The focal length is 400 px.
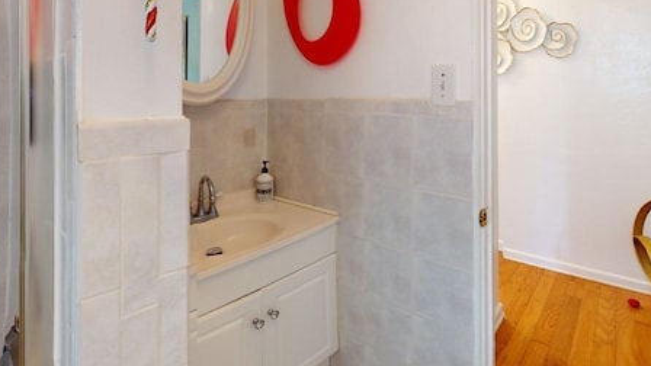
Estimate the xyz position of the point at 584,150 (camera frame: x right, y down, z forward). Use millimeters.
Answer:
(1672, -209, 2575)

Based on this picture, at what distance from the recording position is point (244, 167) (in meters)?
1.80

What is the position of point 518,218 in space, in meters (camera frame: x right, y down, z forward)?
(1.41, 0.26, 2.92)

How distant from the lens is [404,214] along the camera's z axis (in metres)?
1.42

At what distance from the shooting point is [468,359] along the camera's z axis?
1297mm

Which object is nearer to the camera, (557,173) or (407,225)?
(407,225)

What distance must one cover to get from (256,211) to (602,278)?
7.56 feet

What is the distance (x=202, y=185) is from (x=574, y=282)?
241 cm

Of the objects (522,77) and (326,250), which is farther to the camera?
(522,77)

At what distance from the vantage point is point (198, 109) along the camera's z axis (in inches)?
63.5

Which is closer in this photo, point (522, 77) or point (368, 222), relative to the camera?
point (368, 222)

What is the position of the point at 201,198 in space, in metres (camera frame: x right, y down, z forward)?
(-0.49, 0.06, 1.57)

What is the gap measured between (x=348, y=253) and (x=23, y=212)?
1.17m

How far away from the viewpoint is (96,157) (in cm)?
53

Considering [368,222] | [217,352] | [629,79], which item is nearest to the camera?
[217,352]

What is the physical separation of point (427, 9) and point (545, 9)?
6.02 feet

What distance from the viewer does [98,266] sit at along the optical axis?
54 cm

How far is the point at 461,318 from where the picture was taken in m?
1.30

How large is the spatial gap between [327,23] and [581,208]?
2118 millimetres

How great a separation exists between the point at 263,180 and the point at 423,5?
947 mm

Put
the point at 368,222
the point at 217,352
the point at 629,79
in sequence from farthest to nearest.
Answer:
1. the point at 629,79
2. the point at 368,222
3. the point at 217,352

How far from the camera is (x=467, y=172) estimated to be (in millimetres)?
1252

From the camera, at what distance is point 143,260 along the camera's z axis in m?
0.58
